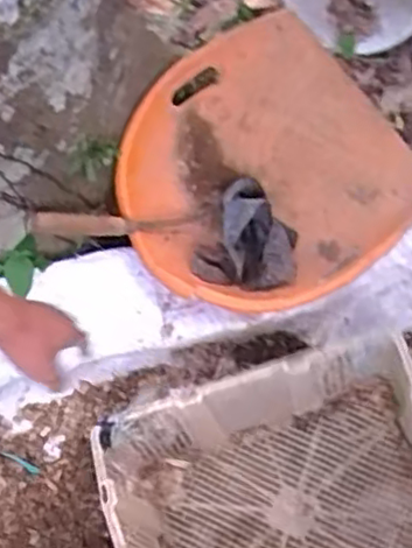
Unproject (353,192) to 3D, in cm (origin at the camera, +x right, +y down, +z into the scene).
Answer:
(22.4, -12.2, 117.1)

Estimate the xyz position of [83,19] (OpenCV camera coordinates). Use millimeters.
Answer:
(-154, -319, 987)

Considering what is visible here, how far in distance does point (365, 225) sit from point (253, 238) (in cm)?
17.0

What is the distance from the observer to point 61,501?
1208 millimetres

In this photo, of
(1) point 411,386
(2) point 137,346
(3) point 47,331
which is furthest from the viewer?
(2) point 137,346

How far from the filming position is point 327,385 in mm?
1199

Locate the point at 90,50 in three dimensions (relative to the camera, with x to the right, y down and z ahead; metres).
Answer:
(-0.154, -0.295, 1.038)

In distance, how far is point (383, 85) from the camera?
1.310m

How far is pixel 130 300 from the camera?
1.190 meters

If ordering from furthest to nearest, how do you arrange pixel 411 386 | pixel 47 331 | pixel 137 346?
pixel 137 346, pixel 411 386, pixel 47 331

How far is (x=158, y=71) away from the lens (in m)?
1.233

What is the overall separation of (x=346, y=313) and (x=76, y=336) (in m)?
0.576

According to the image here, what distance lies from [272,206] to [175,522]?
52.4 cm

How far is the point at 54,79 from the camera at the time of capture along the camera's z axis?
0.996m

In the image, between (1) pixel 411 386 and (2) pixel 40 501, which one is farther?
(2) pixel 40 501

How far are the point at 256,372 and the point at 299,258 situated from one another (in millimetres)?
216

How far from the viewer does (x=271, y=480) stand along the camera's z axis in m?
1.176

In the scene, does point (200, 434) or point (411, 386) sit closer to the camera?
point (411, 386)

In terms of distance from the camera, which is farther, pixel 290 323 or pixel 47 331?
pixel 290 323

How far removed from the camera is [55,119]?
1.038 metres

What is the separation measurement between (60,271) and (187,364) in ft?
0.820

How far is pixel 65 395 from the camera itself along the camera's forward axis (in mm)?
1242

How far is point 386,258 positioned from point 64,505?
64.7 centimetres
